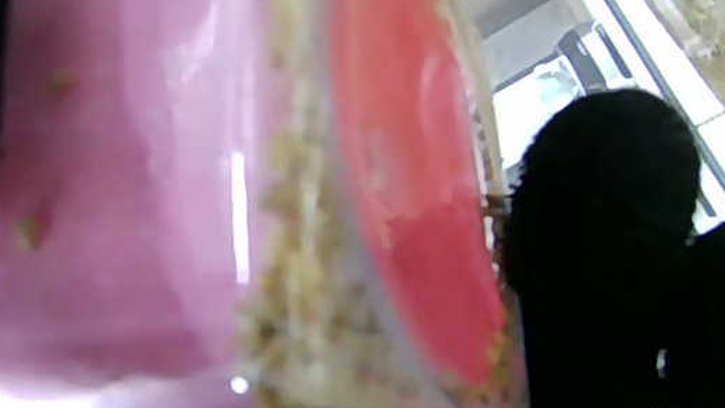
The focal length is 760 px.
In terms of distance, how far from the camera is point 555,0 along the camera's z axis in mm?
815

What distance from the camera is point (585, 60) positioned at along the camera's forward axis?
0.77 metres

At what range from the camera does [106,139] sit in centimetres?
7.4

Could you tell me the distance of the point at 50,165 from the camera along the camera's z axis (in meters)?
0.07
